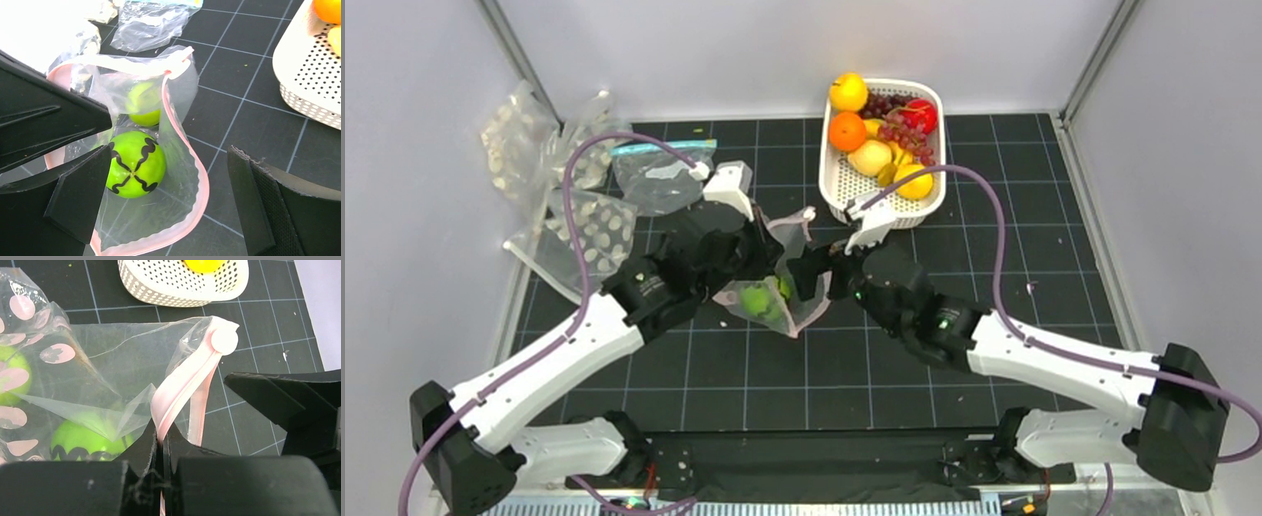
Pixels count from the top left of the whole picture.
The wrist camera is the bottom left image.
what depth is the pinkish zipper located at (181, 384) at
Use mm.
That's 118 mm.
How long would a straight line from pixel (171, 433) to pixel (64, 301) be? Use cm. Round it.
34 cm
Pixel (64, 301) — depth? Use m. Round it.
About 0.36 m from the camera.
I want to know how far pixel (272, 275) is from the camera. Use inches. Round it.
Roughly 23 in.
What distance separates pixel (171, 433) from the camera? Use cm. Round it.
Roughly 11 cm.
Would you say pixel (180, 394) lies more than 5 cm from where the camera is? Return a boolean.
true
